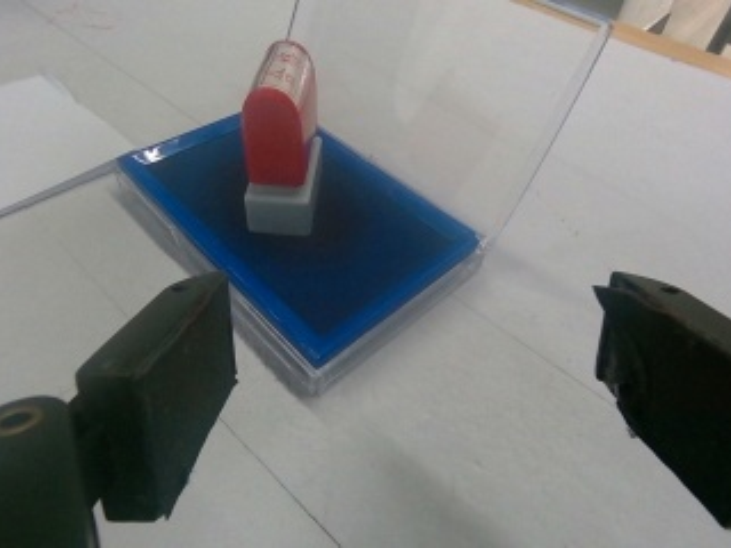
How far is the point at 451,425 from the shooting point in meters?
0.16

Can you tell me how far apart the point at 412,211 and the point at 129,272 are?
11.2 centimetres

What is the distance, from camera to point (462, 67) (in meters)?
0.25

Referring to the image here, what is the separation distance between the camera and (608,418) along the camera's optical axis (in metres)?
0.16

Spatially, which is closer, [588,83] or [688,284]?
[688,284]

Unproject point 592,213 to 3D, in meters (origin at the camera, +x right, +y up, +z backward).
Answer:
(0.106, 0.028, -0.231)

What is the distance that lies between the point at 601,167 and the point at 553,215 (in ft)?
0.17

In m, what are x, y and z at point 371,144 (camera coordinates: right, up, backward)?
(0.003, 0.066, -0.255)

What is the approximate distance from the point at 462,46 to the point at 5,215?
0.22 meters

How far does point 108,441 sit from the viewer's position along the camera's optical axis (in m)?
0.07

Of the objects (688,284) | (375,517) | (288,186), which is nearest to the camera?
(375,517)

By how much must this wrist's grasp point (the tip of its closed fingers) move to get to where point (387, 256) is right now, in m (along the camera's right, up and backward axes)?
(-0.002, 0.013, -0.070)

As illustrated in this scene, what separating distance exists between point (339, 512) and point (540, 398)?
76 mm

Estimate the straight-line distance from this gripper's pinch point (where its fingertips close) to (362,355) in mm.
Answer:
62

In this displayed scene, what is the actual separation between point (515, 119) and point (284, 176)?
0.12 meters

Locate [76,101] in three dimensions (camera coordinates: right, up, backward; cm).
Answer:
(-15.6, 9.3, -26.8)

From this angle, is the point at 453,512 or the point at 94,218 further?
the point at 94,218

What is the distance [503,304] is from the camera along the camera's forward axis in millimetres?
191

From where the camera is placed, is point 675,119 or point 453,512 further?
point 675,119

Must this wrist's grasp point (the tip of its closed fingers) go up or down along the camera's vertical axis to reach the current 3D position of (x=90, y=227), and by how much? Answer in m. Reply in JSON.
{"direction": "up", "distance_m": 0.026}

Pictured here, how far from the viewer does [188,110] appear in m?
0.27

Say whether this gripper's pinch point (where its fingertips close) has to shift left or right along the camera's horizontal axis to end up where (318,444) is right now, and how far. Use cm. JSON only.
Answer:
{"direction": "left", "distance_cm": 2.4}

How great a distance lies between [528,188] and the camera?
239 millimetres

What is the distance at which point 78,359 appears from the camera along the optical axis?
0.16 m

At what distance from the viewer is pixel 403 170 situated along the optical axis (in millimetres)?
244

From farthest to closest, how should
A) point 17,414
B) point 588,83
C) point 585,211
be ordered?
point 588,83 → point 585,211 → point 17,414

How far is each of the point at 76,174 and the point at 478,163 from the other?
0.19 metres
